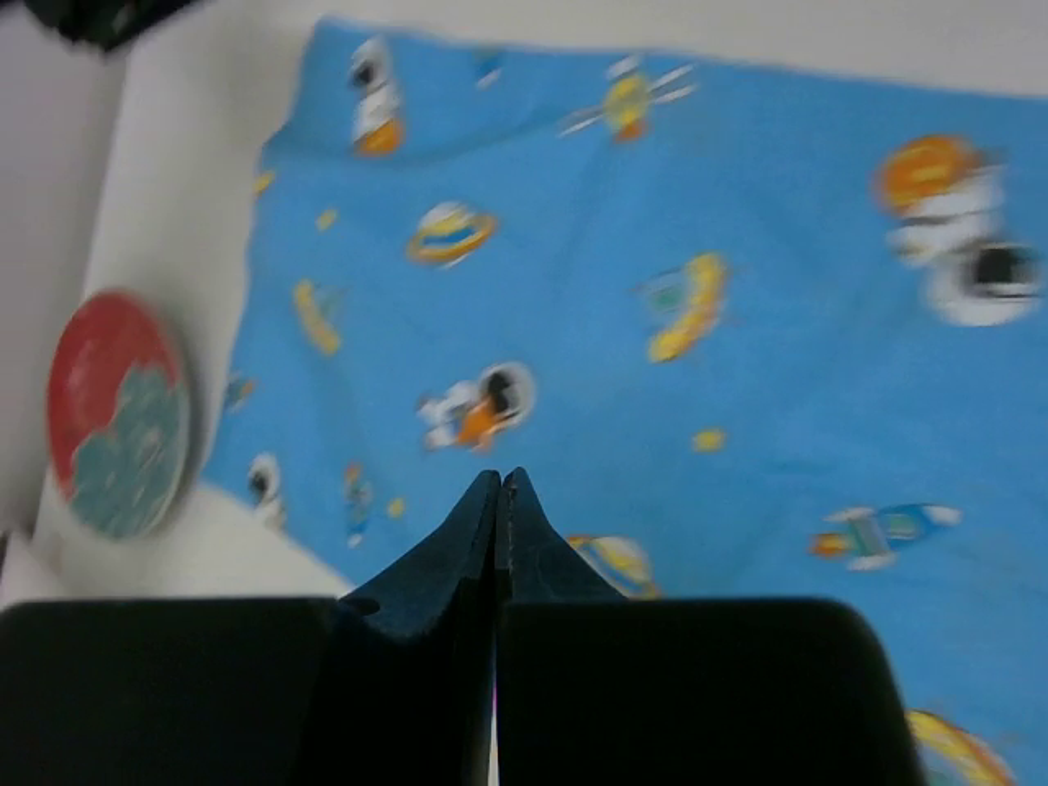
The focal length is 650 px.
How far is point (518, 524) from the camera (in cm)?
10.7
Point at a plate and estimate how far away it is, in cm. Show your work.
Pixel: (118, 392)
Endpoints: (117, 290), (117, 539)
Apparent span = 539 - 290 = 249 px
True span: about 21.0 cm
Depth = focal length * true span / apparent span = 650 * 21.0 / 249 = 54.8 cm
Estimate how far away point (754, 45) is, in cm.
30.4
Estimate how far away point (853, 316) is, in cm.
28.3
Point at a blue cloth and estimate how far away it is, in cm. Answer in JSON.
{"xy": [718, 233], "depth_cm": 31.2}
